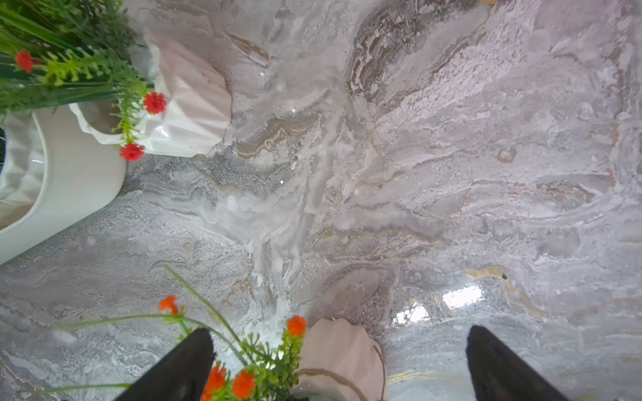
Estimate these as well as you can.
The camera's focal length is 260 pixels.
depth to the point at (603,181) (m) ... 0.189
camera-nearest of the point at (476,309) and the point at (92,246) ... point at (476,309)
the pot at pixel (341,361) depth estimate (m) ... 0.189
